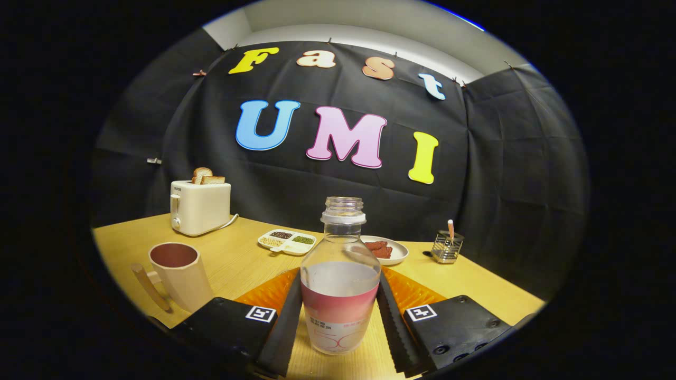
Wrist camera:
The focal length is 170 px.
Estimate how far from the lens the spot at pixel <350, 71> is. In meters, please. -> 0.700
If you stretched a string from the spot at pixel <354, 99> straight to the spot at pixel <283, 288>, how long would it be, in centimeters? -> 87.5
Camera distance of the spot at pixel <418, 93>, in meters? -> 0.749
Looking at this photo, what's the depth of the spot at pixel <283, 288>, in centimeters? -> 10.0
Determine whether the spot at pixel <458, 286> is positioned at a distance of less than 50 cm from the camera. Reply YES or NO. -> YES.
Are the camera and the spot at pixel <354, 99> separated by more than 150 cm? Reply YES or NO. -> NO.
